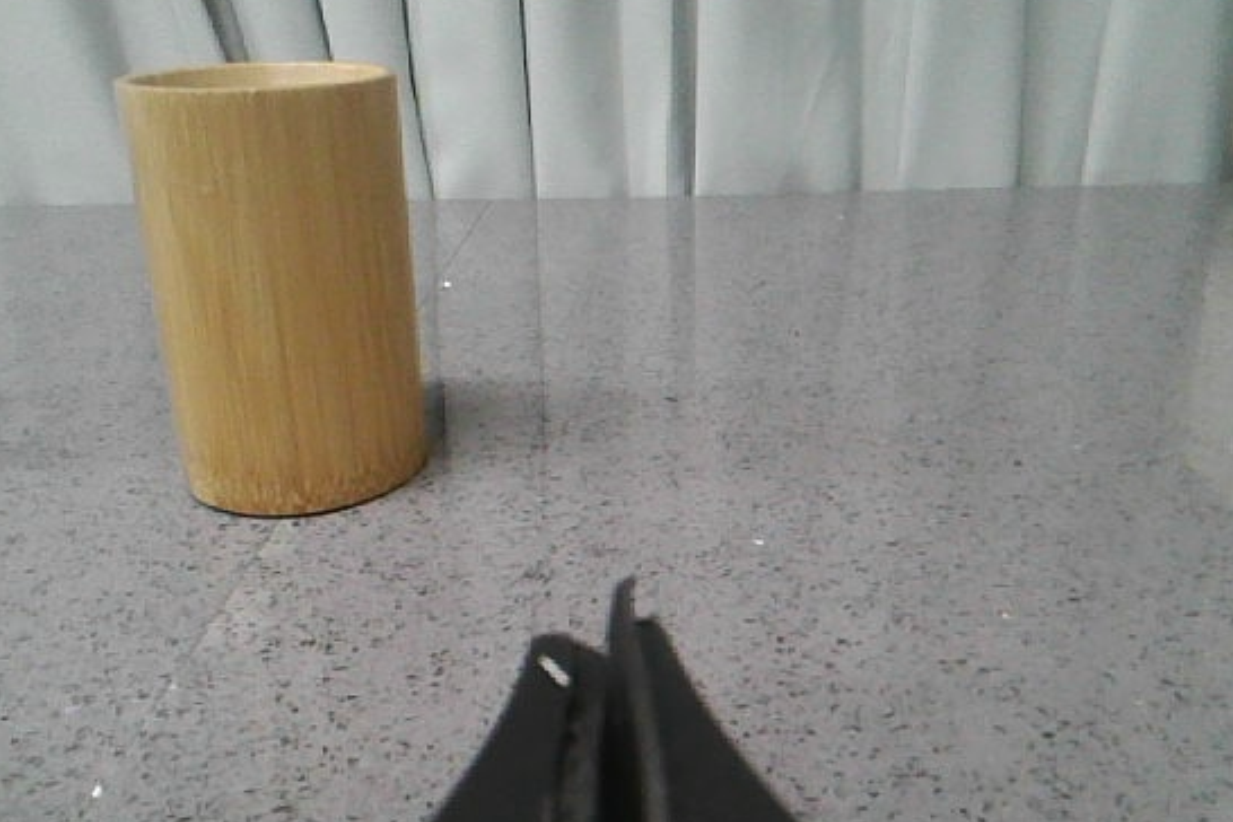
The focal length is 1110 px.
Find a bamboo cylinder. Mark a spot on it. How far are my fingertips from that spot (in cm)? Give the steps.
Where the fingertips would meet: pixel (608, 714), depth ≈ 11.7 cm
Bamboo cylinder: pixel (267, 163), depth ≈ 30.9 cm
Ahead = object depth − fingertip depth = 30.9 − 11.7 = 19.2 cm
Right of the fingertips ≈ -8.9 cm
Down from the fingertips ≈ -10.0 cm
Total distance = √(ahead² + right² + down²) = √(19.2² + (-8.9)² + (-10.0)²) = 23.4 cm
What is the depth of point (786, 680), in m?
0.27
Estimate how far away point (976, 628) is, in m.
0.28
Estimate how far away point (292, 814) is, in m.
0.23
